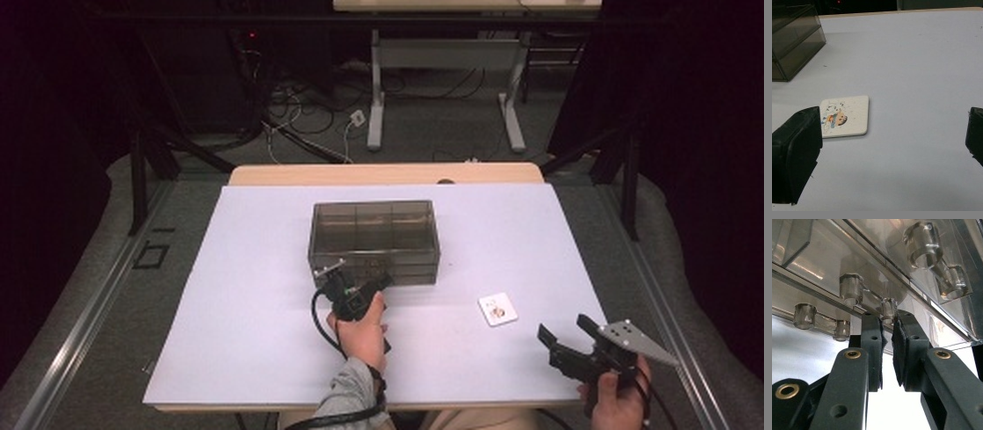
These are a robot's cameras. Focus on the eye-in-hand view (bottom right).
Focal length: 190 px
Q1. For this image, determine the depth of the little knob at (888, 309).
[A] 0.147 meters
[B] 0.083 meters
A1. B

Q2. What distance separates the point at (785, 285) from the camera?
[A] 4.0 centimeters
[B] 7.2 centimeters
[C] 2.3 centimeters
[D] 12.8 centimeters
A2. B

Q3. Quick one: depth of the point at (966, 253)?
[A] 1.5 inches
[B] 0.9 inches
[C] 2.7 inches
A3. C

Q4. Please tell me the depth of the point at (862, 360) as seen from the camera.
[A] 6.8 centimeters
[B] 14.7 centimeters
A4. A

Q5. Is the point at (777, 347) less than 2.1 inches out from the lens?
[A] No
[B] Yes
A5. A

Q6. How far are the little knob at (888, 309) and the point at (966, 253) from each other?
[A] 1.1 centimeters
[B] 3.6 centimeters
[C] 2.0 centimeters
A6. B

